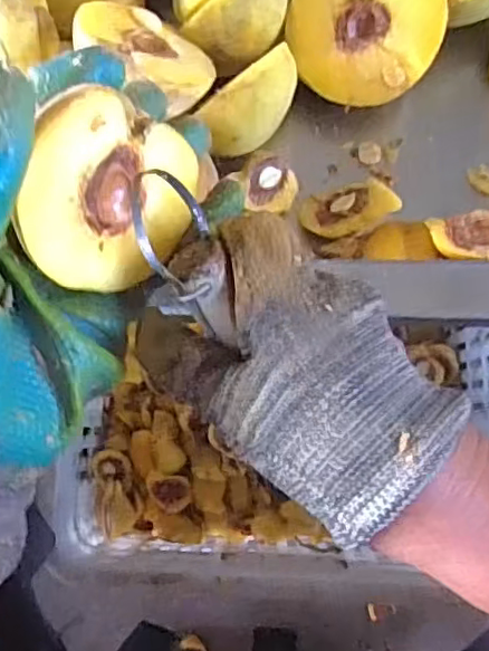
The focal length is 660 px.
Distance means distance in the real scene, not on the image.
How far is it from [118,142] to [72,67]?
32 mm

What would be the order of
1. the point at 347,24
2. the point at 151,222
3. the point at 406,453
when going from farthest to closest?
the point at 347,24 → the point at 151,222 → the point at 406,453

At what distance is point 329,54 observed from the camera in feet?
1.106

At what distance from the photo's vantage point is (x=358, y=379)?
0.684ft

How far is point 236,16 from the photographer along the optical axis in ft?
1.041

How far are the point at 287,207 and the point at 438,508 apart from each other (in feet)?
0.620

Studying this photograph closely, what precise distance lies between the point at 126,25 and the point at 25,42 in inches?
1.83

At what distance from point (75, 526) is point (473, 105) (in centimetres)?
39.8

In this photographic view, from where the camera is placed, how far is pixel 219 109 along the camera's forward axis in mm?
311

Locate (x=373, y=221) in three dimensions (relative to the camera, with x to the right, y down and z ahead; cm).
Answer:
(6.4, -5.2, 34.0)

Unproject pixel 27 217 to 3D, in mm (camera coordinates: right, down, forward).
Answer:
(-67, -33, 201)

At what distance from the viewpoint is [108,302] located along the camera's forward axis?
0.774 feet

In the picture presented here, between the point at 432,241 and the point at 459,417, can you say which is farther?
the point at 432,241

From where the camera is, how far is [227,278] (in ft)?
0.718

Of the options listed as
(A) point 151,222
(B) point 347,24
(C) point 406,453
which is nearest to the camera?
(C) point 406,453

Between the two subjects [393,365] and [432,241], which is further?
[432,241]

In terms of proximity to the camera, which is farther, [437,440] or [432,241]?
[432,241]

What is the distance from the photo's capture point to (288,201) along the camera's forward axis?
35.1 cm

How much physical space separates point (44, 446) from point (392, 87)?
0.246 m

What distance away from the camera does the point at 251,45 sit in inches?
12.96

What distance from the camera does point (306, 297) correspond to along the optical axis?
0.690 feet

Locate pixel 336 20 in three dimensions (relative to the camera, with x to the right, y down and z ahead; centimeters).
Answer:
(4.4, -15.0, 33.7)

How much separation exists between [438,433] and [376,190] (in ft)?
0.565
